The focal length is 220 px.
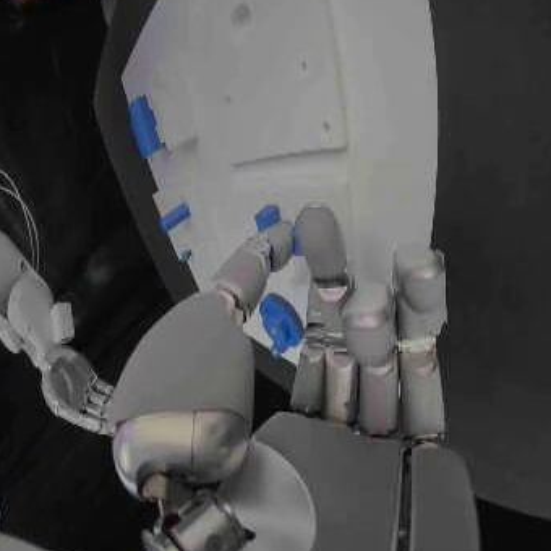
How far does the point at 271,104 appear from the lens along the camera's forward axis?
0.130 m

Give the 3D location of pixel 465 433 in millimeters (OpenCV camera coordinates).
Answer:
(205, 135, 156)

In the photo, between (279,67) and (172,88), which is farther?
(172,88)

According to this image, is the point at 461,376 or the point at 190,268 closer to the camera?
the point at 461,376

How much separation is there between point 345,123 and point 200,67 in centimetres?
13.1

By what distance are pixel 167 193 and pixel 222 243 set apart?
12.7 centimetres

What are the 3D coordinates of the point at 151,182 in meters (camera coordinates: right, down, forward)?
(-0.236, -0.143, 0.370)

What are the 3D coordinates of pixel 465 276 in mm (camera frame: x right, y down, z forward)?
(120, -1, 107)

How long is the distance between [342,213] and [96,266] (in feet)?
2.586

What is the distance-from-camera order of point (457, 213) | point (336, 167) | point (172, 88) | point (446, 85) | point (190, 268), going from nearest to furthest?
point (446, 85), point (457, 213), point (336, 167), point (172, 88), point (190, 268)

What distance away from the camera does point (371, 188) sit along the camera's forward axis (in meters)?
0.123

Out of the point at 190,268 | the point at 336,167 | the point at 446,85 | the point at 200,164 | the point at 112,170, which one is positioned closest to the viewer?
the point at 446,85

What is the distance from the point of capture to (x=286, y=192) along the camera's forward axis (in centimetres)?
15.9

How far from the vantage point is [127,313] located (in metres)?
0.749

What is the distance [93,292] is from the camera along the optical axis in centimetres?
61.1

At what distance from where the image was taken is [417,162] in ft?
0.323

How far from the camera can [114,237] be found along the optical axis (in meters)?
0.618

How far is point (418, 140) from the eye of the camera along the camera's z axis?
0.304 ft

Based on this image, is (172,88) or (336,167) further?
(172,88)

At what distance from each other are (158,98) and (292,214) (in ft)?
0.610

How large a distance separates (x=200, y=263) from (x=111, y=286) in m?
0.558

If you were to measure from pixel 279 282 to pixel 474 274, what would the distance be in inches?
6.93

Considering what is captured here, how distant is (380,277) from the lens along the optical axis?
147mm
